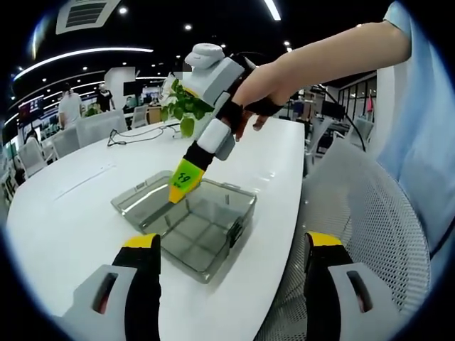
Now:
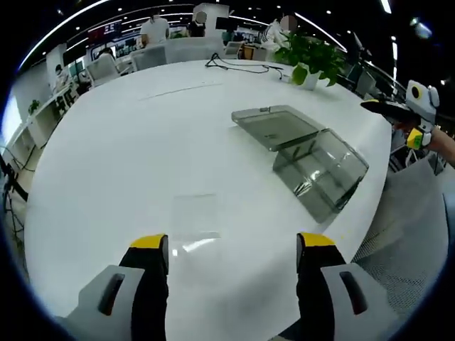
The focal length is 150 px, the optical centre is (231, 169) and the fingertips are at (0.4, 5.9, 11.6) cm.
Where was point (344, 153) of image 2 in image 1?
[225, 195]
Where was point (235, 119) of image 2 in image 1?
[116, 206]
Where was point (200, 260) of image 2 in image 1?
out of view
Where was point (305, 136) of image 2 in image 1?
[167, 204]
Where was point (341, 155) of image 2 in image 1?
[223, 198]
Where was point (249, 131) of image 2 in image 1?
[126, 215]
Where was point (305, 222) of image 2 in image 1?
[190, 284]
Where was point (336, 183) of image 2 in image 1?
[224, 230]
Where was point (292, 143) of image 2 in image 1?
[155, 217]
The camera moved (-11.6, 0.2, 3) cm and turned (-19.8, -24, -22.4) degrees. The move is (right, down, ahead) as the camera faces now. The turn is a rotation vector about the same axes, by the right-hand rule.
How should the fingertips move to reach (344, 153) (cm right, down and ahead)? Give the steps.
Same point in image 1: (225, 195)
Lens distortion: too large to triangulate
Depth ≈ 22.9 cm
Right of the camera ≈ 21.9 cm
Down from the camera ≈ -3.2 cm
Offset = (right, down, depth) − fingertips = (21.9, -3.2, 22.9) − (0.4, 5.9, 11.6) = (21.5, -9.1, 11.3) cm
Between the fingers? no
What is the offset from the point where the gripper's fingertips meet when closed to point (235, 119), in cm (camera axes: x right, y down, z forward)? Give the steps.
Same point in image 1: (116, 206)
Lens distortion: too large to triangulate
Depth ≈ 25.3 cm
Right of the camera ≈ 0.8 cm
Down from the camera ≈ -8.8 cm
Offset = (right, down, depth) − fingertips = (0.8, -8.8, 25.3) − (0.4, 5.9, 11.6) = (0.4, -14.7, 13.7) cm
Between the fingers? no
